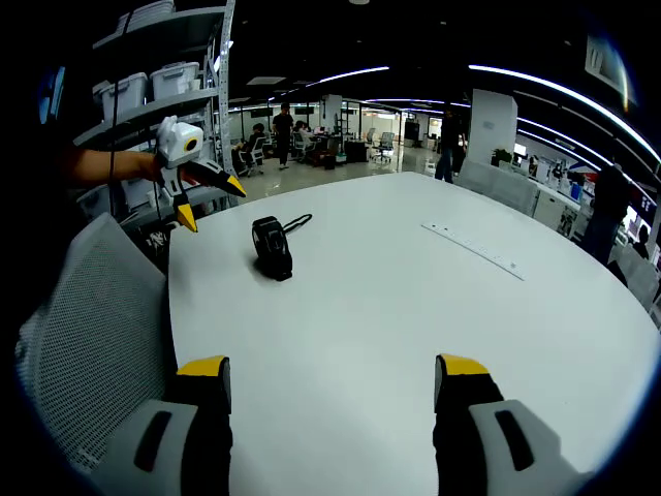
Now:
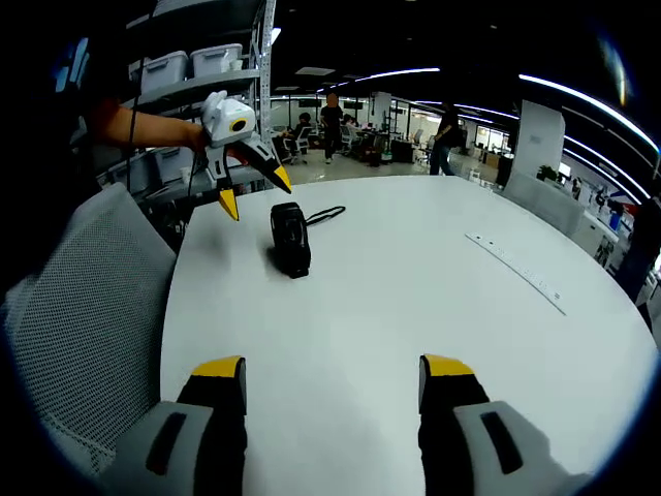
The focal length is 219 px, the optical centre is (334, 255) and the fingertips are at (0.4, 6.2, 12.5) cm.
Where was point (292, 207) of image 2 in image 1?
[271, 220]
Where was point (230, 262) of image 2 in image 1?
[219, 277]
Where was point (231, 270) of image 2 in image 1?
[221, 283]
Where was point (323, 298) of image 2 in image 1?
[307, 300]
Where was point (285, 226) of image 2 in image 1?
[269, 238]
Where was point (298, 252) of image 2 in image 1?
[281, 259]
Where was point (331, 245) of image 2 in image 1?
[307, 250]
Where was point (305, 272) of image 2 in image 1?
[289, 276]
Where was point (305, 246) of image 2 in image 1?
[286, 253]
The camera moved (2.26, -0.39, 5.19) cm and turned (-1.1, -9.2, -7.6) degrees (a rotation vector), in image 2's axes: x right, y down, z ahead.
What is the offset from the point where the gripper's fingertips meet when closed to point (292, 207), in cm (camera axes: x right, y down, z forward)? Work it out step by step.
In image 1: (271, 220)
Lens distortion: too large to triangulate
Estimated depth ≈ 29.8 cm
Right of the camera ≈ -5.8 cm
Down from the camera ≈ -6.8 cm
Offset = (right, down, depth) - fingertips = (-5.8, -6.8, 29.8) - (0.4, 6.2, 12.5) = (-6.2, -13.0, 17.3) cm
Between the fingers? no
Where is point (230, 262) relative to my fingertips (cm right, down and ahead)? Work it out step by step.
In image 1: (219, 277)
Lens distortion: too large to triangulate
Estimated depth ≈ 32.7 cm
Right of the camera ≈ -16.8 cm
Down from the camera ≈ 1.2 cm
Offset = (right, down, depth) - fingertips = (-16.8, 1.2, 32.7) - (0.4, 6.2, 12.5) = (-17.2, -5.0, 20.2) cm
Between the fingers? no
